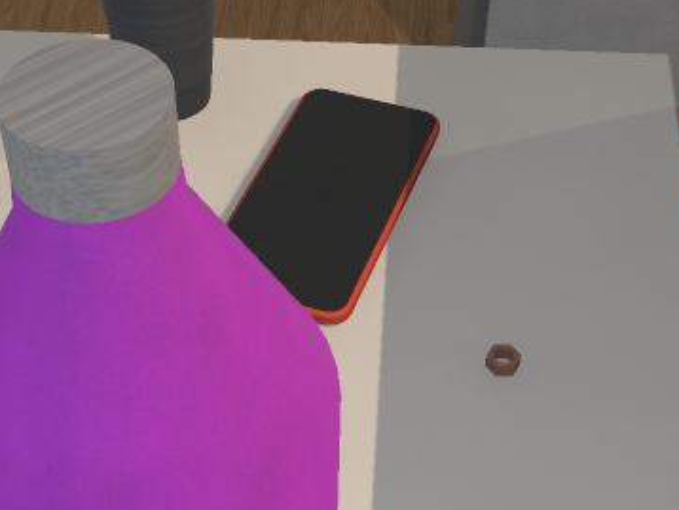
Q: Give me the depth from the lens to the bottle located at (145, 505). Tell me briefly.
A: It's about 10 inches away.
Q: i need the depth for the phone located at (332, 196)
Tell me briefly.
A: Maybe 26 inches.
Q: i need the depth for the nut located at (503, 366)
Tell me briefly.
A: Close to 23 inches.
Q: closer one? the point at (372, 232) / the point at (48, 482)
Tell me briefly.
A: The point at (48, 482).
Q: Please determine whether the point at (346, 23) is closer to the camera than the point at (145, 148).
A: No
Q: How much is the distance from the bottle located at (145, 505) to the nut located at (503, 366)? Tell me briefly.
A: Estimated: 14 inches.
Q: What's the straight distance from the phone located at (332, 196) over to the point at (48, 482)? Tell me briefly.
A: approx 17 inches
